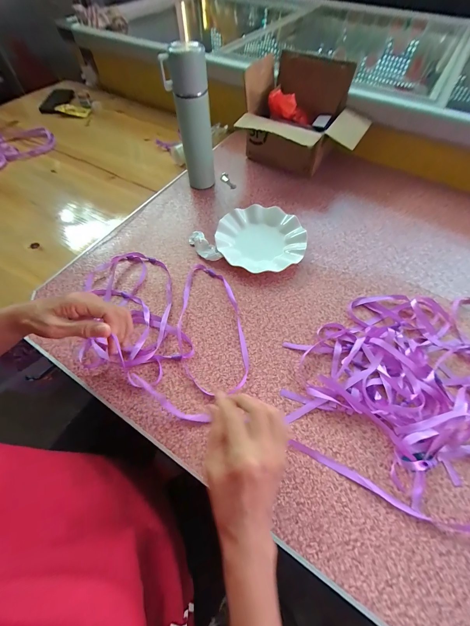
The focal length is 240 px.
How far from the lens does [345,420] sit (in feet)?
1.11

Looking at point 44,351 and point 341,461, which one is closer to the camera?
point 341,461

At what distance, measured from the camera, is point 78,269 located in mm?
479

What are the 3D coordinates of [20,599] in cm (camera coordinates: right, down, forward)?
(-13.4, 17.9, 14.8)

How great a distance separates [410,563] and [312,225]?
0.55 metres

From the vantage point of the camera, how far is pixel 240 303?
43.6cm

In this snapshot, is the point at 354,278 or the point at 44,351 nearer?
the point at 44,351

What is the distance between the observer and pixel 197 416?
34.2 cm

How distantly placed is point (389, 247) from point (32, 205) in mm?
855

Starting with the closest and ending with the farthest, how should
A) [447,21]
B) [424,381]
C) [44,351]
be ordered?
[424,381]
[44,351]
[447,21]

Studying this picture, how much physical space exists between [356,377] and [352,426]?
0.07m

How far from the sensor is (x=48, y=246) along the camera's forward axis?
1.755ft

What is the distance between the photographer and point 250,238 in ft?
1.62

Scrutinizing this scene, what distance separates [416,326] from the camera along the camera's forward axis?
1.341ft

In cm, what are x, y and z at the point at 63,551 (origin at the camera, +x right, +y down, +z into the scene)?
(-13.3, 18.5, 18.4)

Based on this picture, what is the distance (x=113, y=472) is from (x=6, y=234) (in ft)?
2.03

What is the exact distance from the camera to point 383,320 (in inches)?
16.31

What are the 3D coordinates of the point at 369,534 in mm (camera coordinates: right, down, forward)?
(159, 263, 280)

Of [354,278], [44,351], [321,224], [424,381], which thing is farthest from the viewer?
[321,224]

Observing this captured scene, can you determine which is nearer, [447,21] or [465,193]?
[465,193]

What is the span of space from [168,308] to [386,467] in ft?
1.32

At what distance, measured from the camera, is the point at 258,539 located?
0.22 m

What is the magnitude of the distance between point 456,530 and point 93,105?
1.40 metres
